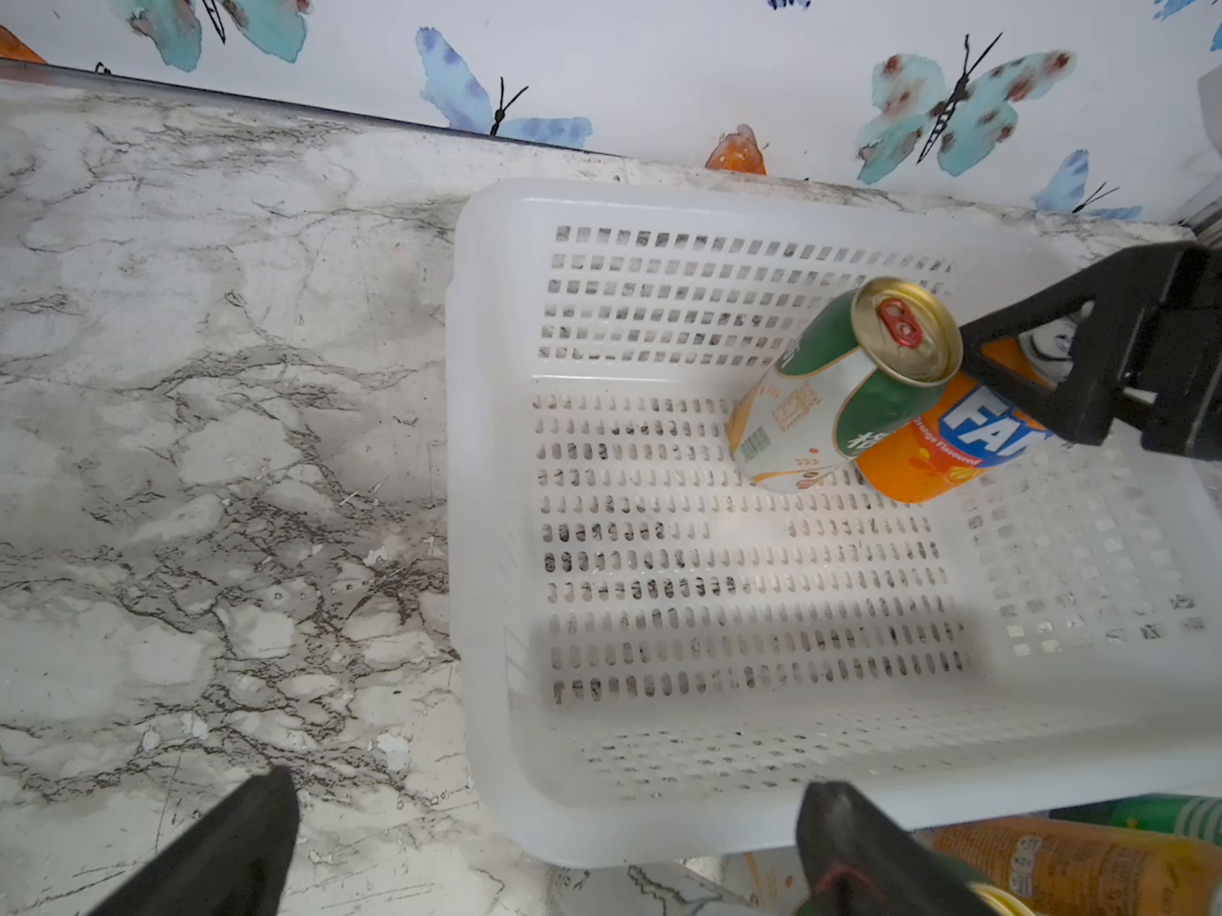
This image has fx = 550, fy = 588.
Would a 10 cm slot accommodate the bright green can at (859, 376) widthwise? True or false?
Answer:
True.
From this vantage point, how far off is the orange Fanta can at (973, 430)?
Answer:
About 26.8 cm.
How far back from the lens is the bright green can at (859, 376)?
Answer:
About 23.9 cm.
